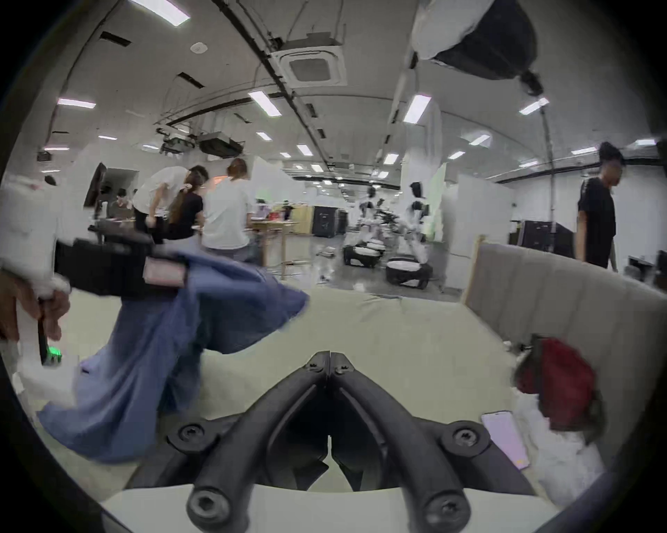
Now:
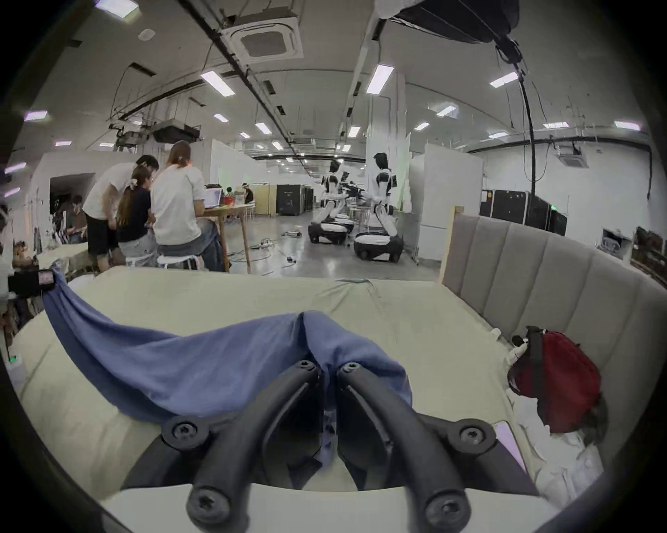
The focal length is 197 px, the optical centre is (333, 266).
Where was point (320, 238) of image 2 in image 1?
[352, 261]
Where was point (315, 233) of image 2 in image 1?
[348, 255]
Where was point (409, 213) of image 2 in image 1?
[440, 243]
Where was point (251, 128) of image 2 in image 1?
[292, 149]
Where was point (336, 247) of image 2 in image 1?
[368, 270]
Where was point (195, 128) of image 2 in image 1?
[239, 143]
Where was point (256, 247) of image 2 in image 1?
[291, 264]
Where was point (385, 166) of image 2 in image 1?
[419, 194]
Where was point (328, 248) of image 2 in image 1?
[360, 271]
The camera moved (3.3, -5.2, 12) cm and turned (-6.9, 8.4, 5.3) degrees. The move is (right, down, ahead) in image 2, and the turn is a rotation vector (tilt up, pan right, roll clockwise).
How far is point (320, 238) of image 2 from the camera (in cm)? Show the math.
In image 1: (352, 261)
Lens distortion: small
Without the rotation = (352, 261) rotated by (6.9, -8.4, -5.3) degrees = (321, 237)
Disparity in x = 321 - 320 = 1 px, too small to triangulate
Estimated depth: about 353.0 cm
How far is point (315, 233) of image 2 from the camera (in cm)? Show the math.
In image 1: (348, 255)
Lens distortion: small
Without the rotation = (348, 255) rotated by (6.9, -8.4, -5.3) degrees = (317, 231)
Disparity in x = 317 - 315 = 2 px, too small to triangulate
Estimated depth: about 344.7 cm
